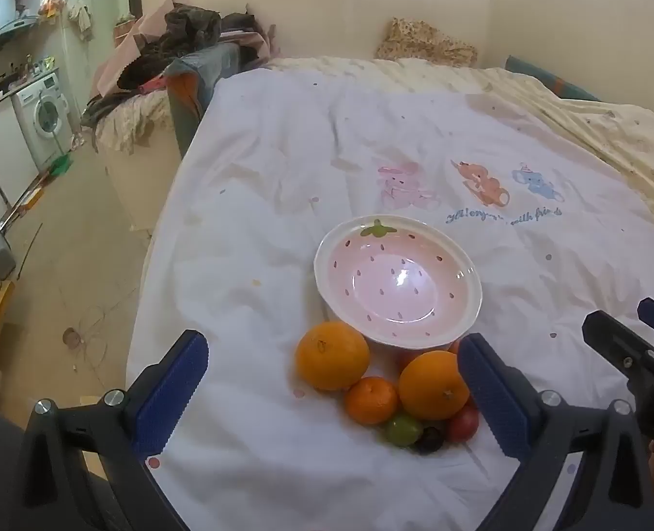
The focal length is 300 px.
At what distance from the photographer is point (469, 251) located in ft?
1.238

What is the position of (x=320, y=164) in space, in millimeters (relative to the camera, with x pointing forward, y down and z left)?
(493, -173, 11)

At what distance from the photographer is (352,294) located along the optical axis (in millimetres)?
334

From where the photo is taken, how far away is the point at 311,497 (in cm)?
17.4

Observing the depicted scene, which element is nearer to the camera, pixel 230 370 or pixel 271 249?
pixel 230 370

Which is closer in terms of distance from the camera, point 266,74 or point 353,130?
point 353,130

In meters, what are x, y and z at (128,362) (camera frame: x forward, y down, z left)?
(0.279, 0.116, 0.231)

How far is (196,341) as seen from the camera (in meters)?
0.098

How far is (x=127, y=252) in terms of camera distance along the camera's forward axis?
1012 mm

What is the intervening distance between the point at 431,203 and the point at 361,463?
39.0cm

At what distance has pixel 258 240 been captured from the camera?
1.170 ft

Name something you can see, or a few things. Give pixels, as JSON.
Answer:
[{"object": "washing machine", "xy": [46, 114]}]

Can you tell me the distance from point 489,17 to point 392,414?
2147 mm

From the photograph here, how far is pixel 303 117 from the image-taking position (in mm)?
604

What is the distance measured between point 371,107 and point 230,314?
25.28 inches

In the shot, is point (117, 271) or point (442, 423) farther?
point (117, 271)

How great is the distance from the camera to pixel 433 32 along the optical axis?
1.240 metres

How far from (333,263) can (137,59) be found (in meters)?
0.780
